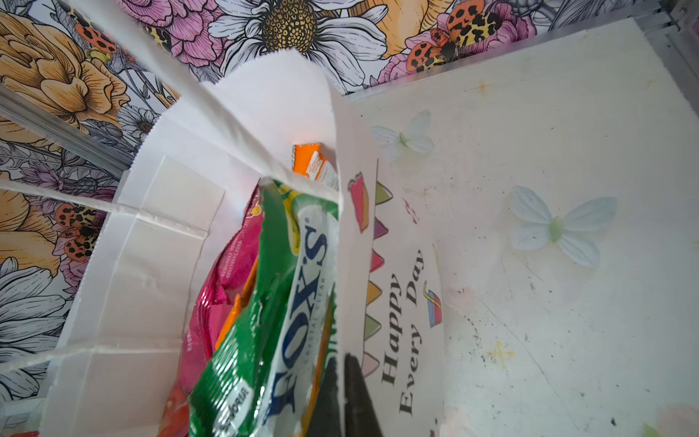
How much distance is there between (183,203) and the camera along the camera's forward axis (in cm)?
19.8

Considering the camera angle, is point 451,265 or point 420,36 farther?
point 420,36

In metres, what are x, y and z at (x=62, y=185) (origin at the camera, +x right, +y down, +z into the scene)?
(-0.693, -0.109, 0.605)

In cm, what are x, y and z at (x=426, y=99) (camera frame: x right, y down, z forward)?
(14.5, -21.5, 42.6)

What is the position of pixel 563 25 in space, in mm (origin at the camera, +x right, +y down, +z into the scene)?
(366, -320, 407)

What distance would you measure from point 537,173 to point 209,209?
39.5 centimetres

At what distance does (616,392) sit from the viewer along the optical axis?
23.4 centimetres

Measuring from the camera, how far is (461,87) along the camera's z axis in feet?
1.35

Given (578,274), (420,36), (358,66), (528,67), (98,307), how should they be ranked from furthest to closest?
(358,66)
(420,36)
(528,67)
(578,274)
(98,307)

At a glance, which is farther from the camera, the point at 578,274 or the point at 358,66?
the point at 358,66

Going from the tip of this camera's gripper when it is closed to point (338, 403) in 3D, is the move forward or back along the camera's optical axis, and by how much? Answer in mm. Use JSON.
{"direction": "back", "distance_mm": 27}

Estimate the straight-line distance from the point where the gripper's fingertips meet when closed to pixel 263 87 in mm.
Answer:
130

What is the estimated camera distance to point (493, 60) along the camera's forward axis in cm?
40.7

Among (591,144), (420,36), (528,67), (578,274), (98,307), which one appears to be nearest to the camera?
(98,307)

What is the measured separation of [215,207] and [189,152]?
49 mm

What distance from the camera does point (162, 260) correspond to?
0.20m

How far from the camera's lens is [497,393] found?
26.2 cm

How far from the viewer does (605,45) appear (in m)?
0.35

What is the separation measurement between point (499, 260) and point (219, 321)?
12.29 inches

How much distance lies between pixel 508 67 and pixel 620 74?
13.4cm

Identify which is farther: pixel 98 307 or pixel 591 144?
pixel 591 144

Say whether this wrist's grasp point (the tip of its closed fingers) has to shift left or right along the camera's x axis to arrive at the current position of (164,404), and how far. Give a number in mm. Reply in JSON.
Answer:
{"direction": "left", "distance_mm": 129}

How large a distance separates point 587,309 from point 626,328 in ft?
0.11

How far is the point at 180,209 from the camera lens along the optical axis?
198 mm

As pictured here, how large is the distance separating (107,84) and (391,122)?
1.924ft

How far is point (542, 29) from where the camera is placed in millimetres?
412

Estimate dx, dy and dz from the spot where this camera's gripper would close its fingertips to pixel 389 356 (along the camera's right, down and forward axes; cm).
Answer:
(2.3, 0.4, 1.9)
